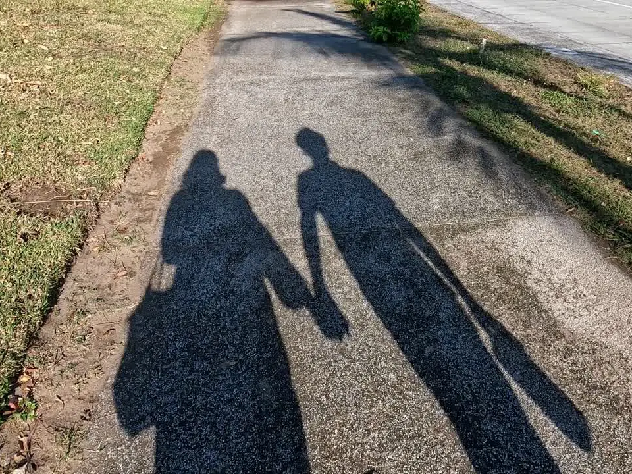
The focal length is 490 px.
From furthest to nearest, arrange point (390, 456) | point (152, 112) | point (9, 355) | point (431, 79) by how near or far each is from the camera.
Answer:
point (431, 79)
point (152, 112)
point (9, 355)
point (390, 456)

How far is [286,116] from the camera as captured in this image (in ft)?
20.6

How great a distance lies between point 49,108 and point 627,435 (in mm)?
6502

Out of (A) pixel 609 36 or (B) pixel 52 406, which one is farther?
(A) pixel 609 36

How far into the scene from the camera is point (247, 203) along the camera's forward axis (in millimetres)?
4344

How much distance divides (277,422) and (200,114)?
4.80 meters

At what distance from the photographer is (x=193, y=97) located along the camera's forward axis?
696 cm

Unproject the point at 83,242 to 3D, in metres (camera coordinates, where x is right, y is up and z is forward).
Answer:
(-1.78, -0.04, 3.76)

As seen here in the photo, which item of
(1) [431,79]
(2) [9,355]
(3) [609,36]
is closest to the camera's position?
(2) [9,355]

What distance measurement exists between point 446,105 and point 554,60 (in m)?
3.31

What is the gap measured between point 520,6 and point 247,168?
13511 millimetres

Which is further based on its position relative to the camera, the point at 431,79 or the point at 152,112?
the point at 431,79

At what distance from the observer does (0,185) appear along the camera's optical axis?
438 centimetres

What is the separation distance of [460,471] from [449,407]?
1.13 feet

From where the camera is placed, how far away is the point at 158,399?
8.44ft

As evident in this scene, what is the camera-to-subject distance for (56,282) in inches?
131

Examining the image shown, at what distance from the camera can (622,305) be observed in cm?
314

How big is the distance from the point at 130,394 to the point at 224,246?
141 centimetres

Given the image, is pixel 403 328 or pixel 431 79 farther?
pixel 431 79

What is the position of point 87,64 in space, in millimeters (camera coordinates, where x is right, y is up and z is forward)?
(-3548, 2682, 7630)

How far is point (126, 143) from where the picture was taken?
17.5ft

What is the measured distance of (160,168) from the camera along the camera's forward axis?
16.4 feet

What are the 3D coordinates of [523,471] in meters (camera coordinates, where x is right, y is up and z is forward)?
(0.95, -1.07, 2.21)
